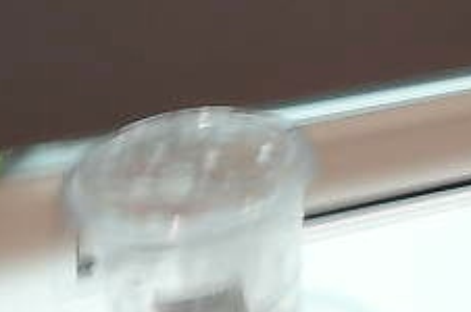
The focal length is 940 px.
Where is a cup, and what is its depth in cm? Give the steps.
Location: (194, 281)
Edges: (103, 283), (299, 283)
Span in pixels = 299 − 103 = 196 px
Actual span ≈ 7.2 cm
Depth = focal length × actual span / span in pixels = 940 × 7.2 / 196 = 34.5 cm
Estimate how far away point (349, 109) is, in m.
0.689
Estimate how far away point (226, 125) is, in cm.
38.1
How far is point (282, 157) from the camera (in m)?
0.357
